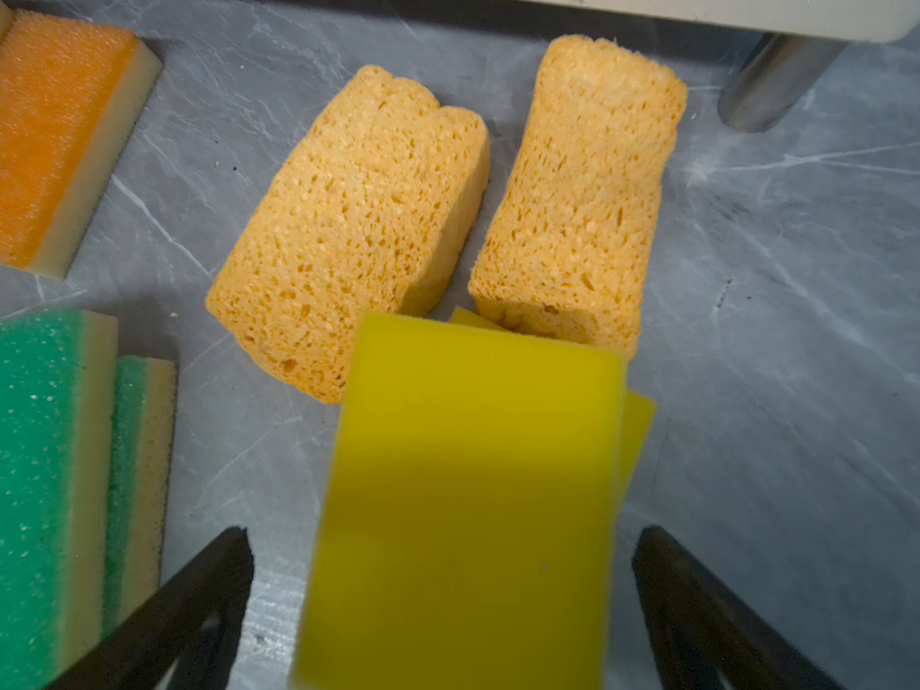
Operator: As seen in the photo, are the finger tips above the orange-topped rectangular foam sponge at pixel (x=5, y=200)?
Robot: No.
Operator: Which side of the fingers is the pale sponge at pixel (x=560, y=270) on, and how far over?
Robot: The off-center distance of the pale sponge at pixel (x=560, y=270) from the gripper centerline is 4.0 cm to the right.
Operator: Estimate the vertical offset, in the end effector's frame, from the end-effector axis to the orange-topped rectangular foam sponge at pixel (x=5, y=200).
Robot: For the arm to point straight at the orange-topped rectangular foam sponge at pixel (x=5, y=200), its up/down shift in gripper coordinates is 5.0 cm up.
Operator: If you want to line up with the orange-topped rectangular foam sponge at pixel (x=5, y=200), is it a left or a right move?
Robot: To line up with the orange-topped rectangular foam sponge at pixel (x=5, y=200), the gripper must shift left.
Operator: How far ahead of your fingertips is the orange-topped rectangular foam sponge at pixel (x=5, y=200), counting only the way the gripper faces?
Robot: For the fingertips to be even with the orange-topped rectangular foam sponge at pixel (x=5, y=200), the arm must advance 11.8 cm.
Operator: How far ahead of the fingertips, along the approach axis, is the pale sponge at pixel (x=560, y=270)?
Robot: Only counting the approach direction, the pale sponge at pixel (x=560, y=270) is forward of the fingertip plane by 6.7 cm.
